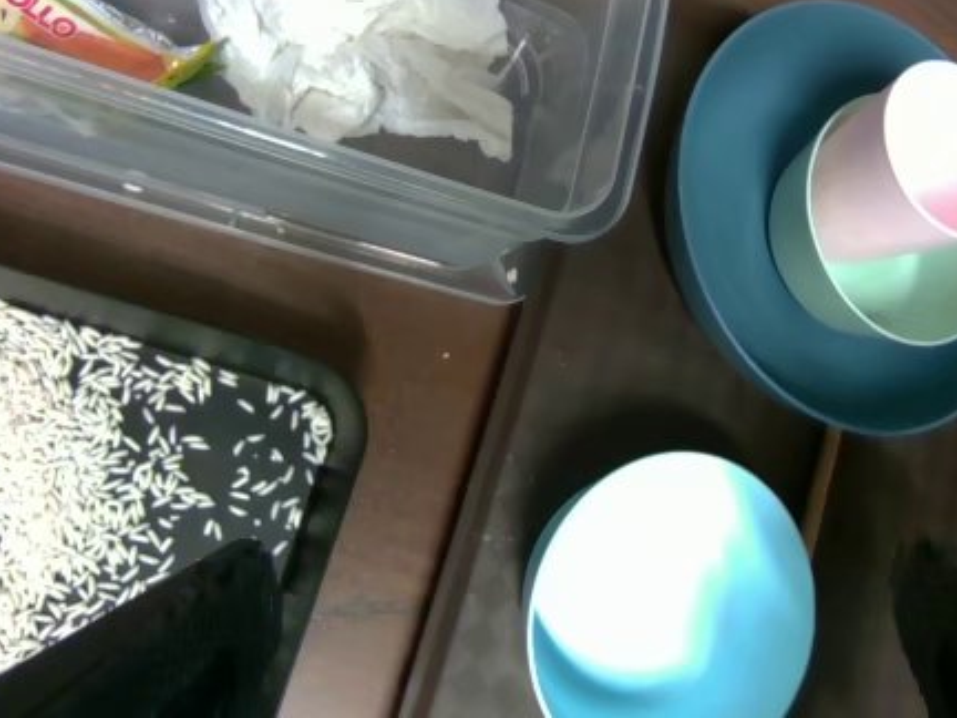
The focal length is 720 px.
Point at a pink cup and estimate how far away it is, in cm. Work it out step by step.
Location: (922, 160)
Endpoints: (900, 75), (930, 250)
Size in the image = sqrt((930 - 900)^2 + (250 - 75)^2) = 178 px
Actual size: about 7.1 cm
Distance = focal length * actual size / size in the image = 720 * 7.1 / 178 = 28.7 cm
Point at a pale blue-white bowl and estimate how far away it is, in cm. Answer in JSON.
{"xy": [667, 595], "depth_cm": 31.0}
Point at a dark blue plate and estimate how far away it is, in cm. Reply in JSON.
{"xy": [820, 52], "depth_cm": 35.4}
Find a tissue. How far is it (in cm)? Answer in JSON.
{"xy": [357, 56], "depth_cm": 26.6}
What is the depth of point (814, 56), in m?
0.353
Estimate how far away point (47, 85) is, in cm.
16.6
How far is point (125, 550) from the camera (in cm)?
24.3
